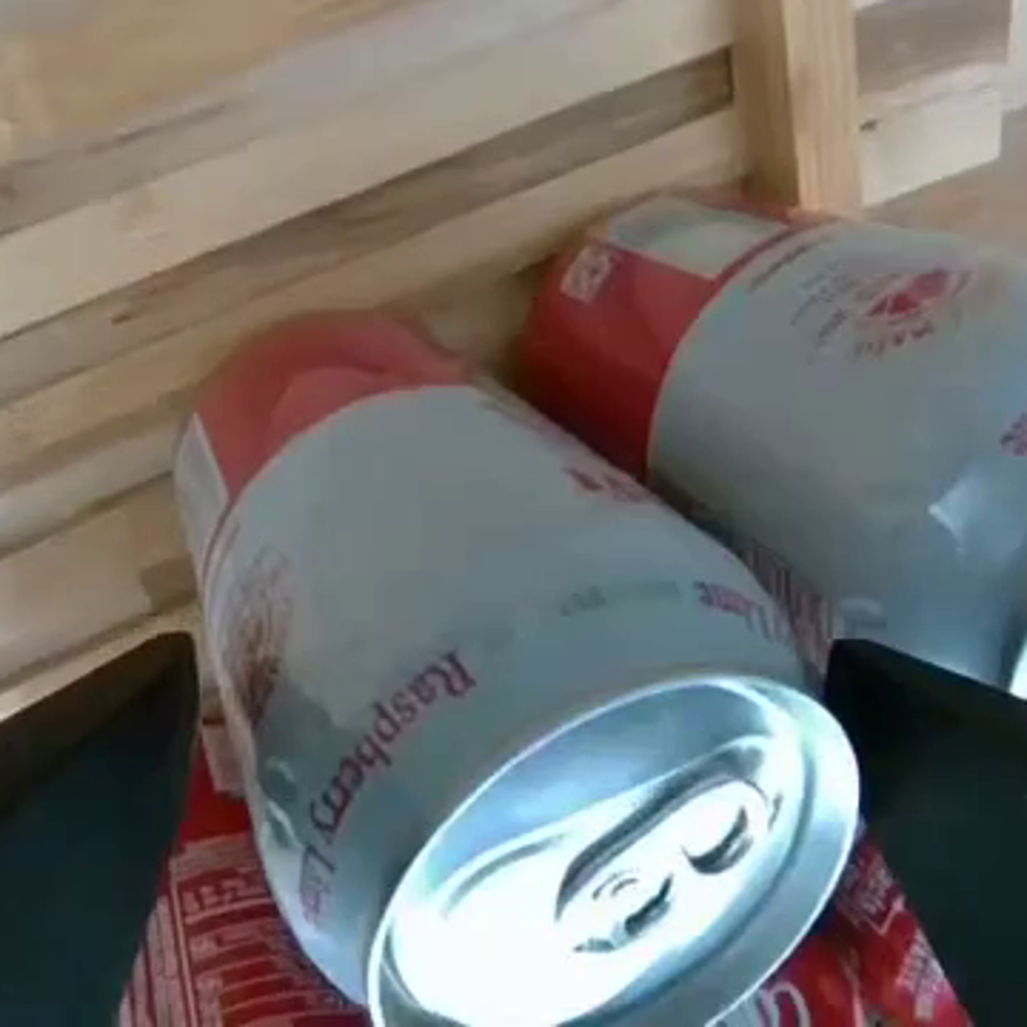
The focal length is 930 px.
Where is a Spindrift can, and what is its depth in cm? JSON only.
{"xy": [549, 765], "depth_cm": 8.0}
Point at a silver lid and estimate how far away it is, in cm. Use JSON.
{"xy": [617, 885], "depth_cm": 9.3}
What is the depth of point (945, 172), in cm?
22.1
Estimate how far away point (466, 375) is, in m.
0.141
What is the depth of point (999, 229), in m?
0.236
